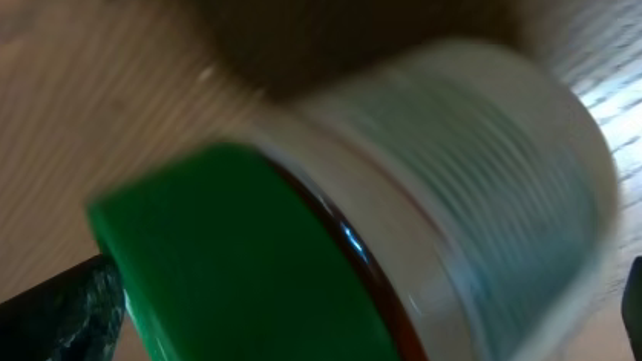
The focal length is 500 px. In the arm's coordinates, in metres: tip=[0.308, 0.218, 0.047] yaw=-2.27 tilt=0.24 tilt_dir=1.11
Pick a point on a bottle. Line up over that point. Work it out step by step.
Bottle: pixel (278, 259)
Where the gripper would land: (366, 304)
Gap right in the picture ≈ -0.014 m
Gap up in the picture ≈ 0.015 m
Picture right, in the arm's axes = (cos(yaw), sin(yaw)) = (cos(-2.27), sin(-2.27)) = (-0.644, -0.765)
Picture up, in the arm's axes = (-sin(yaw), cos(yaw)) = (0.765, -0.644)
Move = gap right · picture right + gap up · picture up = -0.014 · (-0.644, -0.765) + 0.015 · (0.765, -0.644) = (0.020, 0.001) m
Goal = tip + move = (0.308, 0.218) + (0.020, 0.001) = (0.328, 0.219) m
Distance to move = √(0.020² + 0.001²) = 0.02002 m
Lined up to begin with (within 0.02 m)? 0.02002 ≥ 0.02, so no
